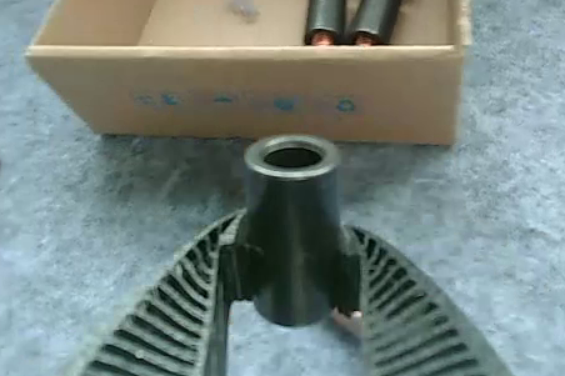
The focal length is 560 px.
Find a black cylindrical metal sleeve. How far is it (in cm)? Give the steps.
Pixel: (379, 9)
Endpoints: (361, 3), (398, 13)
Size in the image = sqrt((398 - 361)**2 + (13 - 3)**2) = 38 px
Real size ~ 1.6 cm
Depth = focal length * real size / size in the image = 560 * 1.6 / 38 = 23.6 cm
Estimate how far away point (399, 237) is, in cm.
19.5
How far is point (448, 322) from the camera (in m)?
0.091
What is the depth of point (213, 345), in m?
0.090
